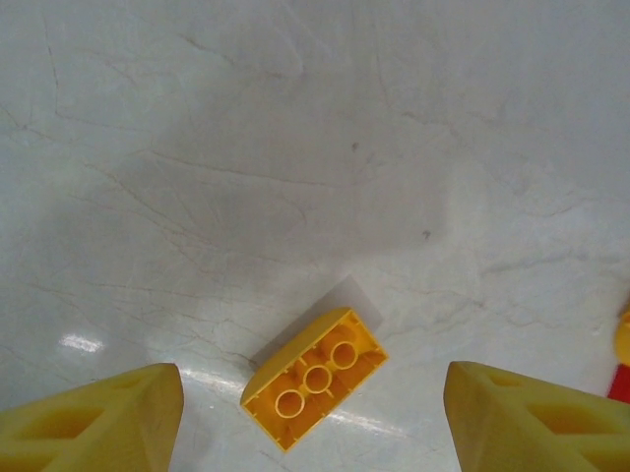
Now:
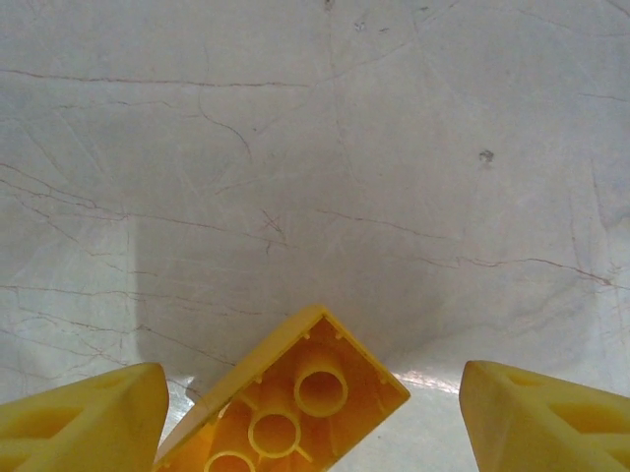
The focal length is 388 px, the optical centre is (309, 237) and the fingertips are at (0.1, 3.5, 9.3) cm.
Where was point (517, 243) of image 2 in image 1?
[439, 281]
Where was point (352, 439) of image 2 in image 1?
[357, 381]
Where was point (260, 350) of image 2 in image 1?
[304, 334]
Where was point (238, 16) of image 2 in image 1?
[306, 146]
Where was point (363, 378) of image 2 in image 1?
[366, 347]
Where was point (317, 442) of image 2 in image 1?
[337, 385]
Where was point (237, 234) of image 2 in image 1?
[293, 266]
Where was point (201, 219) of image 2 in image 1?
[273, 256]
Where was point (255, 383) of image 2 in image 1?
[311, 349]
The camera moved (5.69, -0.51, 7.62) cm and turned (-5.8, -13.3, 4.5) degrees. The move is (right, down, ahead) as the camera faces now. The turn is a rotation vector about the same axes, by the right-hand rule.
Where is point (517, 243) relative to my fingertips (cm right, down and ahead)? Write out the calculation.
Same point in image 1: (439, 281)
Lens distortion: small
With the camera's turn undone = (439, 281) rotated by (5.8, 13.3, -4.5) degrees = (551, 229)
Shift in x = 551 − 517 = 34 px
Pixels from centre = 551 − 309 = 242 px
Depth = (focal length × move right − pixels from centre × move ahead) / shift = (388 × 5.69 − 242 × 7.62) / 34 = (2207.72 − 1844.04) / 34 = 363.68 / 34 = 10.7 cm
Right of the camera = (x − centre x) × depth / focal length = (517 − 309) × 10.7 / 388 = 5.7 cm
Down from the camera = (y − centre y) × depth / focal length = (243 − 237) × 10.7 / 388 = 0.2 cm
Offset = (right, down, depth) − fingertips = (5.7, 0.2, 10.7) − (0.1, 3.5, 9.3) = (5.6, -3.3, 1.4) cm
Is that point where the fingertips would close? no
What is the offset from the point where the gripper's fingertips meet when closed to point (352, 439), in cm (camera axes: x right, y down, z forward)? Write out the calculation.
Same point in image 1: (357, 381)
Lens distortion: small
With the camera's turn undone = (357, 381) rotated by (5.8, 13.3, -4.5) degrees = (460, 337)
Shift in x = 460 − 352 = 108 px
Pixels from centre = 460 − 309 = 151 px
Depth = (focal length × move right − pixels from centre × move ahead) / shift = (388 × 5.69 − 151 × 7.62) / 108 = (2207.72 − 1150.62) / 108 = 1057.1 / 108 = 9.8 cm
Right of the camera = (x − centre x) × depth / focal length = (352 − 309) × 9.8 / 388 = 1.1 cm
Down from the camera = (y − centre y) × depth / focal length = (439 − 237) × 9.8 / 388 = 5.1 cm
Offset = (right, down, depth) − fingertips = (1.1, 5.1, 9.8) − (0.1, 3.5, 9.3) = (1.0, 1.6, 0.5) cm
Is that point where the fingertips would close? maybe
